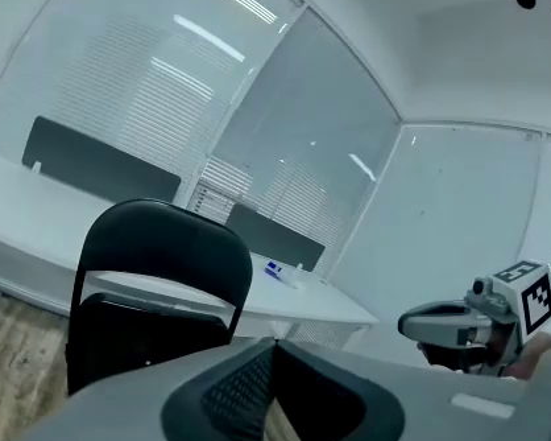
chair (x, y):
(162, 258)
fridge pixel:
not in the image
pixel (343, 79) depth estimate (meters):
1.2
